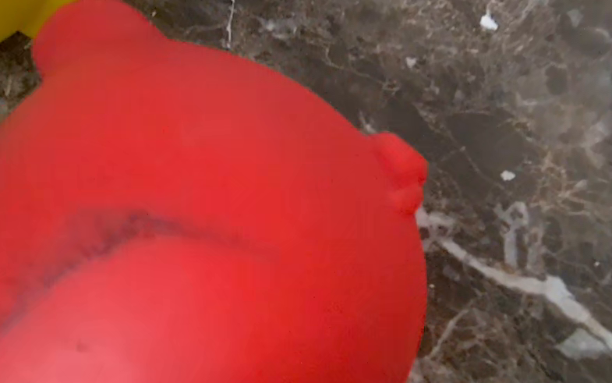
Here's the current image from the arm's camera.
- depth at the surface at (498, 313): 16 cm
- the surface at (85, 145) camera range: 9 cm
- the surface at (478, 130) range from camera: 18 cm
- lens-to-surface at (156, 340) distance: 8 cm
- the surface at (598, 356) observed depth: 14 cm
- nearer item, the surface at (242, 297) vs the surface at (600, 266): the surface at (242, 297)
